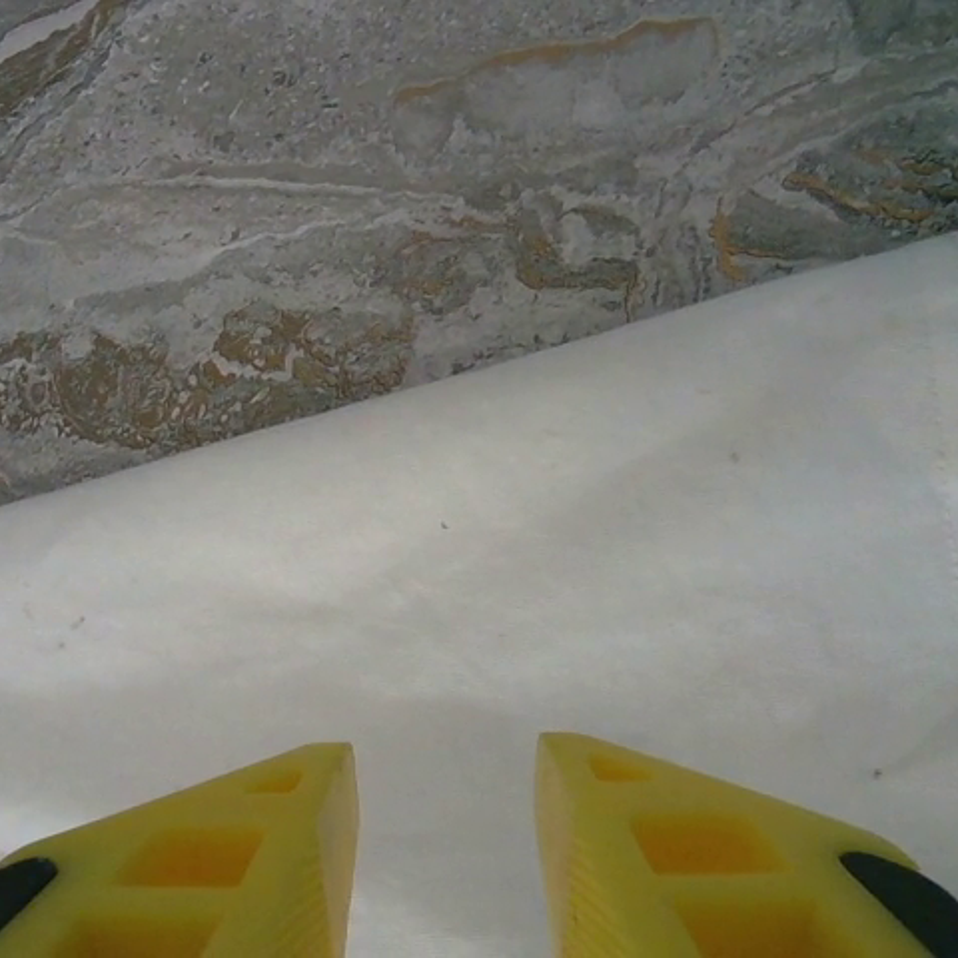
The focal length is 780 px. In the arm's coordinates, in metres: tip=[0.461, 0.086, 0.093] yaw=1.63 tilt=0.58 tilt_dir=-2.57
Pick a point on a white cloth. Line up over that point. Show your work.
White cloth: at (747, 537)
Where the gripper would land: (553, 666)
Offset right in the picture ≈ 0.039 m
Offset up in the picture ≈ 0.027 m
Picture right, in the arm's axes = (cos(yaw), sin(yaw)) = (cos(1.63), sin(1.63)) = (-0.059, 0.998)
Picture up, in the arm's axes = (-sin(yaw), cos(yaw)) = (-0.998, -0.059)
Move = offset right × picture right + offset up × picture up = 0.039 × (-0.059, 0.998) + 0.027 × (-0.998, -0.059) = (-0.029, 0.037) m
New position = tip + move = (0.461, 0.086) + (-0.029, 0.037) = (0.432, 0.123) m
Length of the move = √((-0.029)² + 0.037²) = 0.047 m
Lined up before moving (within 0.02 m)? 0.047 ≥ 0.02, so no
